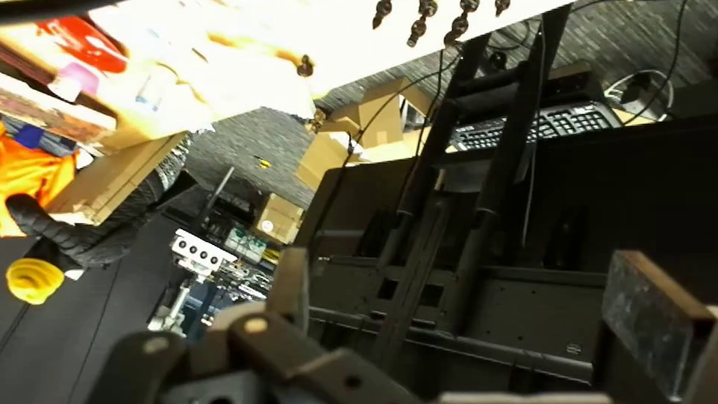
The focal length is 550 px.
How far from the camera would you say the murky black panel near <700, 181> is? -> It's about 0.977m away.
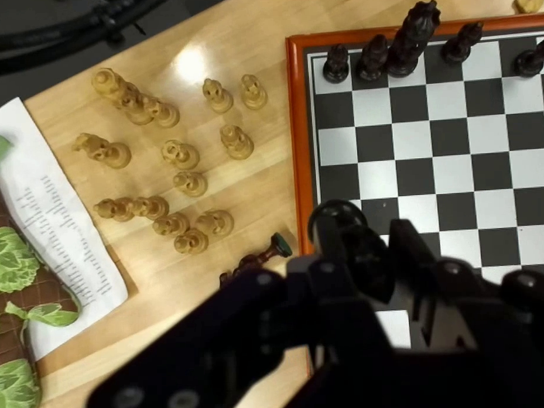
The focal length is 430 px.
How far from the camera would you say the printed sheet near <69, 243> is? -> It's about 0.509m away.
